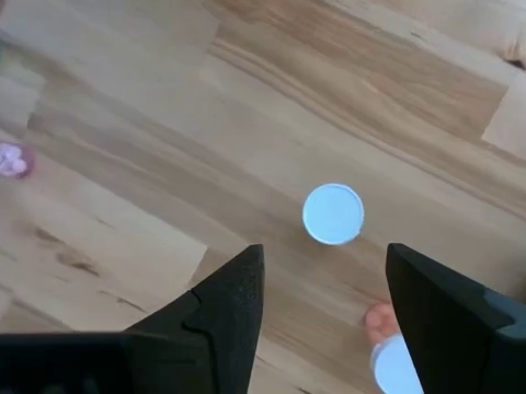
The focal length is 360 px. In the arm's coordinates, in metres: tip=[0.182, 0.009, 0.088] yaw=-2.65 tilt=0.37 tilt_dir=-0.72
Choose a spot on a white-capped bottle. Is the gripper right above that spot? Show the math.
White-capped bottle: pixel (334, 214)
Where the gripper would land: (336, 238)
Gap right in the picture ≈ -0.001 m
Gap up in the picture ≈ 0.011 m
Picture right, in the arm's axes = (cos(yaw), sin(yaw)) = (cos(-2.65), sin(-2.65)) = (-0.882, -0.472)
Picture up, in the arm's axes = (-sin(yaw), cos(yaw)) = (0.472, -0.882)
Move = gap right × picture right + gap up × picture up = -0.001 × (-0.882, -0.472) + 0.011 × (0.472, -0.882) = (0.006, -0.009) m
New position = tip + move = (0.182, 0.009) + (0.006, -0.009) = (0.188, 0.000) m
Length of the move = √(0.006² + (-0.009)²) = 0.011 m
Lined up (within 0.02 m)? 0.011 < 0.02, so yes
